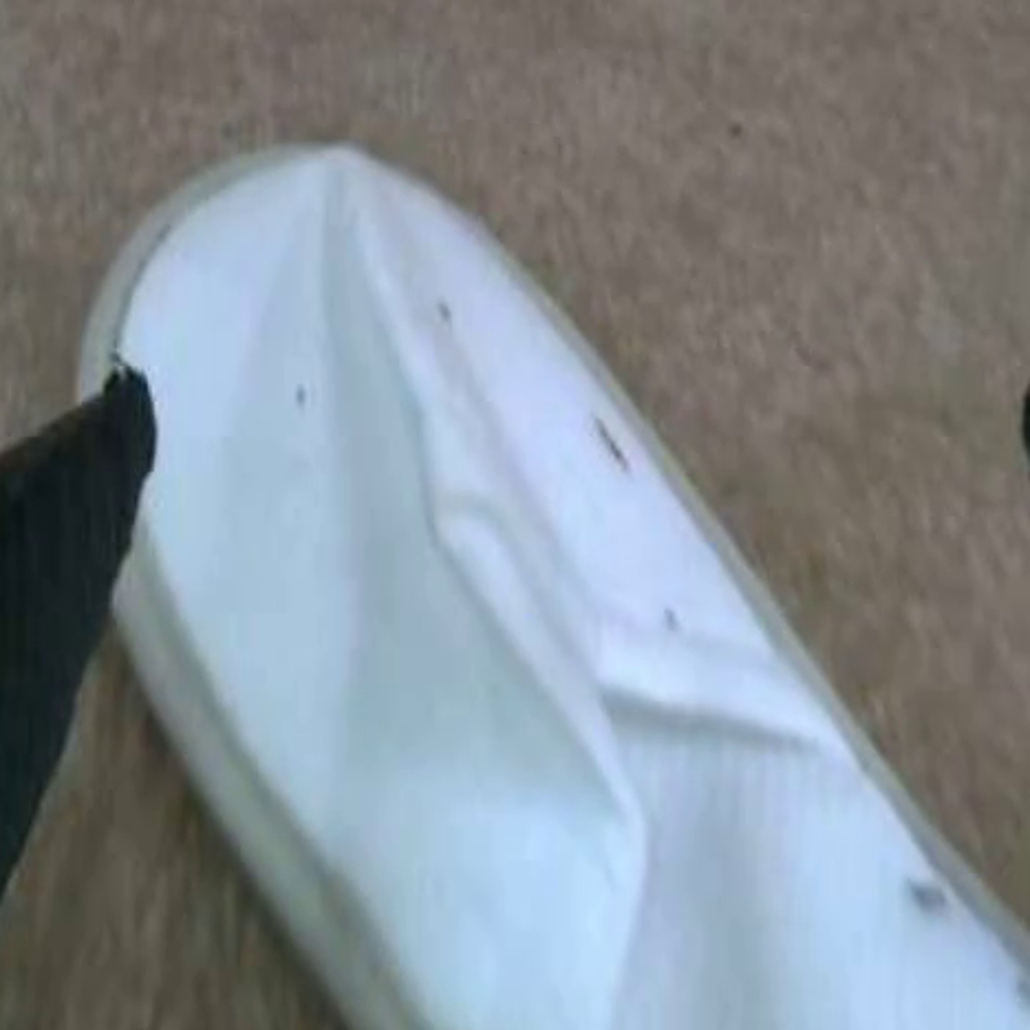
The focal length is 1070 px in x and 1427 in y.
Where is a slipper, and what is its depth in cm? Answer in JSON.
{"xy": [539, 779], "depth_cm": 16.5}
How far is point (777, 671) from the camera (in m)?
0.193
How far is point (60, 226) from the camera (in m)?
0.266
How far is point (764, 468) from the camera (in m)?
0.257
